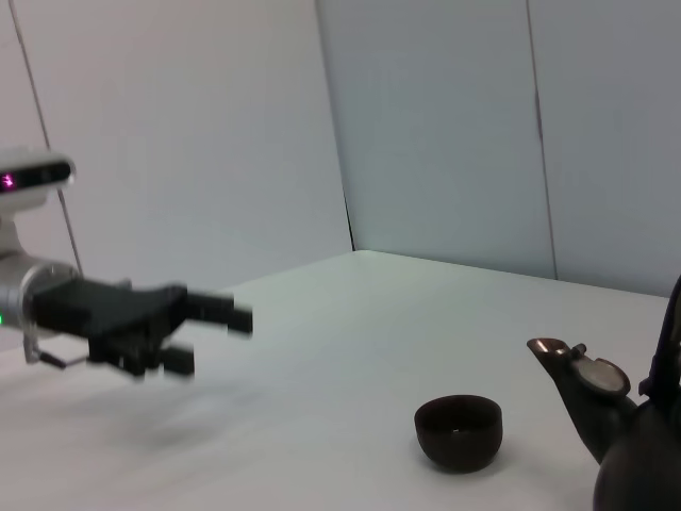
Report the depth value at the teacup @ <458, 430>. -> 398 millimetres
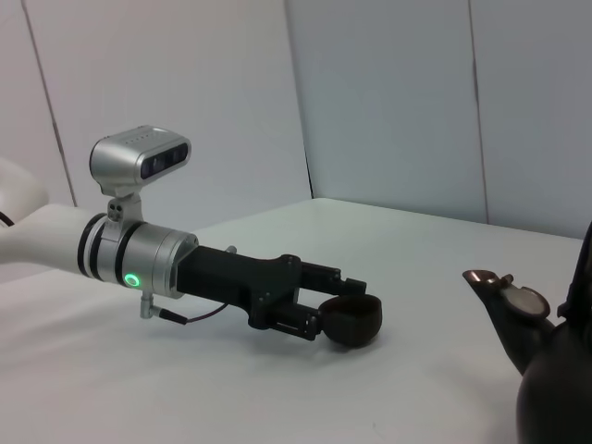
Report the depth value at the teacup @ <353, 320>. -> 432 millimetres
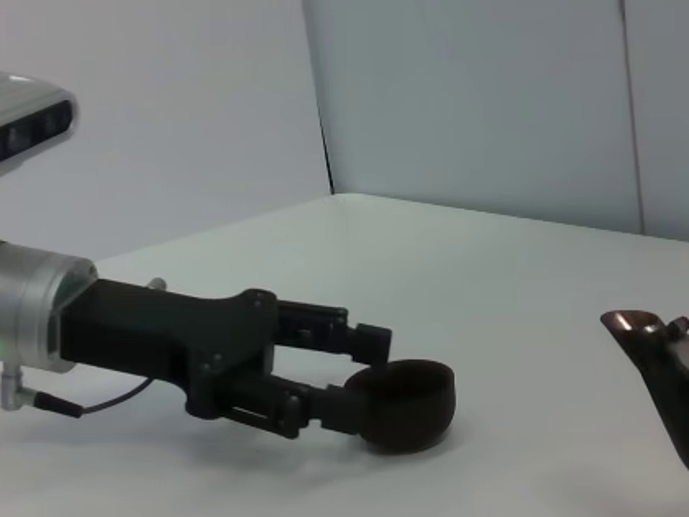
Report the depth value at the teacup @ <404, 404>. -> 438 millimetres
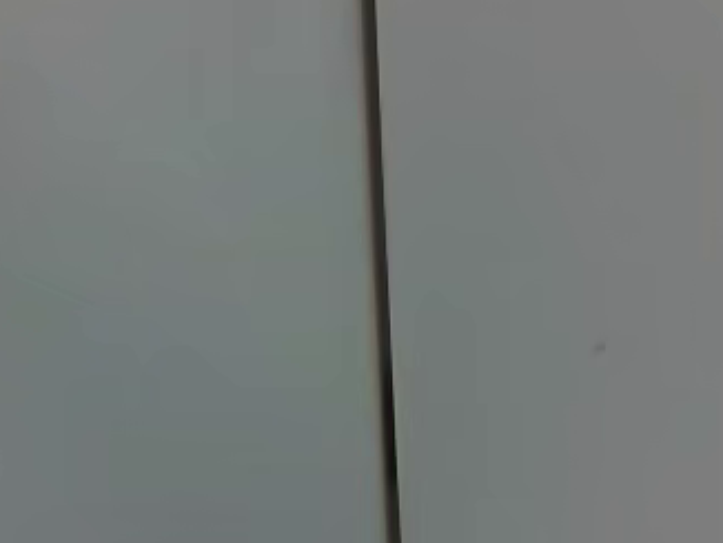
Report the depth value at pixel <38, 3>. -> 533 millimetres
